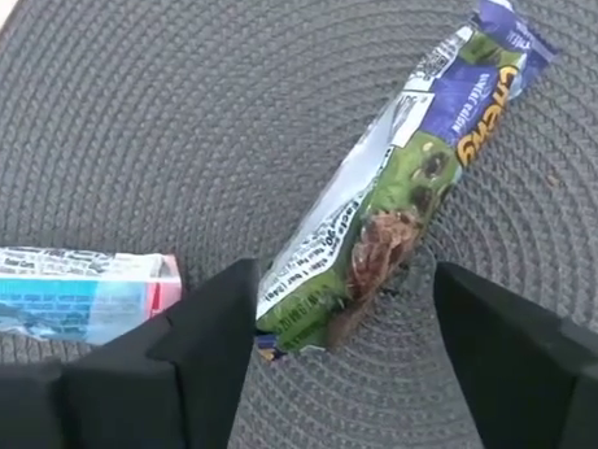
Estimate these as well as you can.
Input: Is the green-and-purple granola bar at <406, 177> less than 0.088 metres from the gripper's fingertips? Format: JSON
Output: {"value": true}
